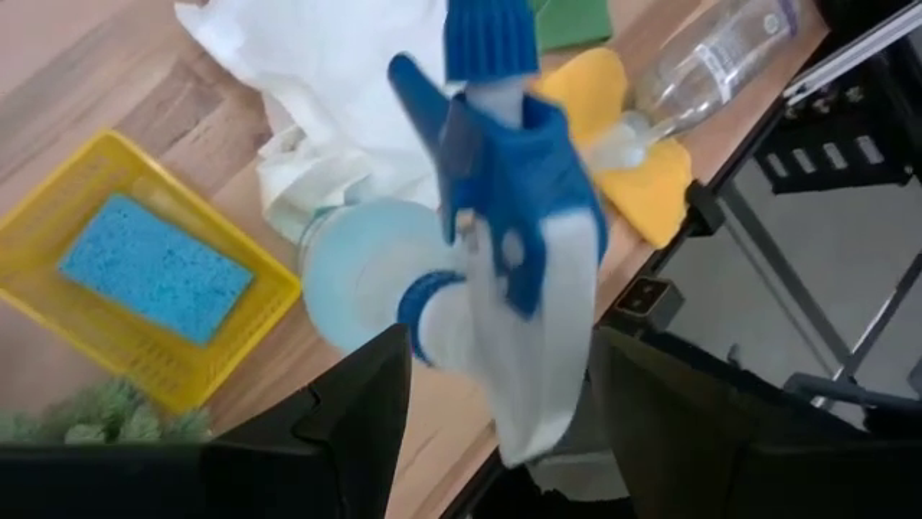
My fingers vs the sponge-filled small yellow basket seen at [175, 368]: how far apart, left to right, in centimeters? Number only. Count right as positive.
-20.5
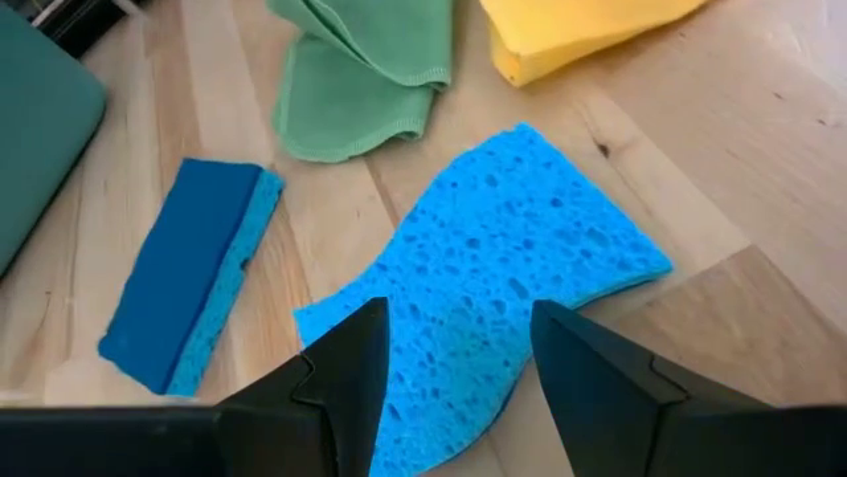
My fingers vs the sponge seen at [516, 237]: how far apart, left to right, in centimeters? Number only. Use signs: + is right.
1.6
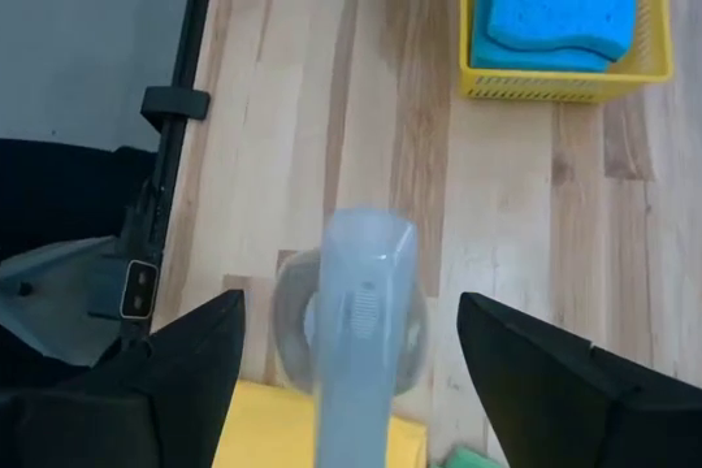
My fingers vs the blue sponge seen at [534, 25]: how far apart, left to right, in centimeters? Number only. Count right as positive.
15.6
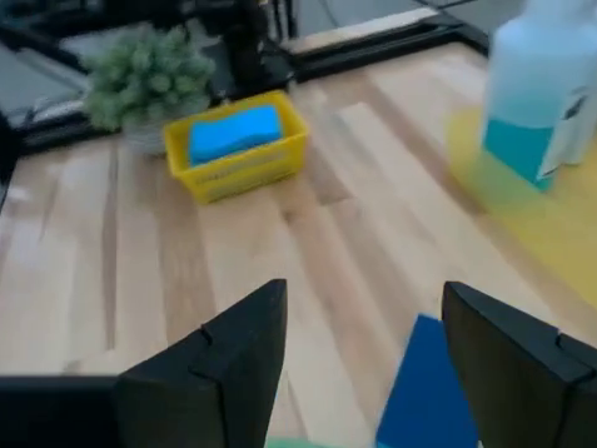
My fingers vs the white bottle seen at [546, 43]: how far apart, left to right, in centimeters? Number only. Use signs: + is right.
15.9
